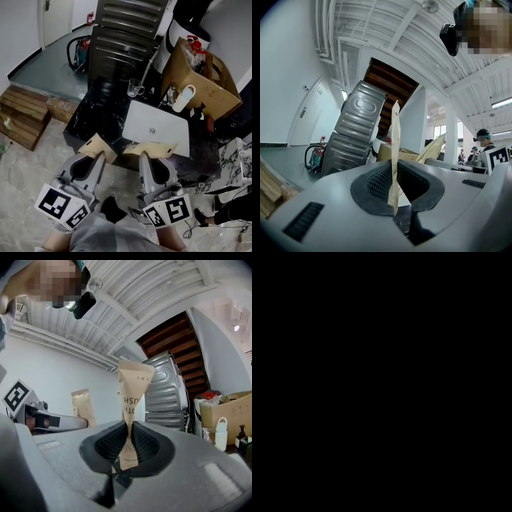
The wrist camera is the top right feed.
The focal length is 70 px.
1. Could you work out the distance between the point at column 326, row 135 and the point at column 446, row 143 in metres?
4.60 m
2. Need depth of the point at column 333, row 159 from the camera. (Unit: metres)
0.77 m
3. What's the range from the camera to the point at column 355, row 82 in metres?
2.22 m
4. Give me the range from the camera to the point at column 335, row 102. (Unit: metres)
3.22 m
